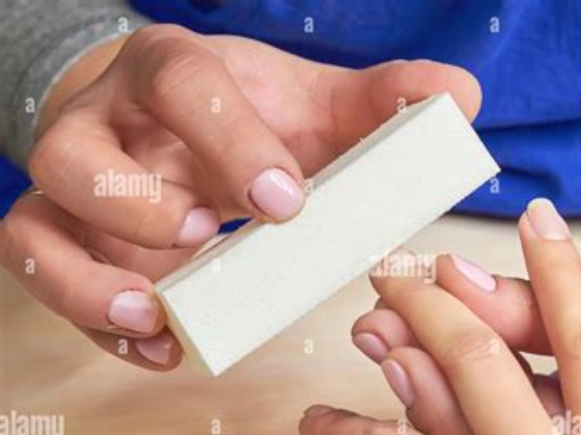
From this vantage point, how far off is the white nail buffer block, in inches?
17.4 inches

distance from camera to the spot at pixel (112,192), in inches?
18.1 inches

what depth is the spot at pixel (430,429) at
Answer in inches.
17.5 inches

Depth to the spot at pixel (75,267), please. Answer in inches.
18.7 inches

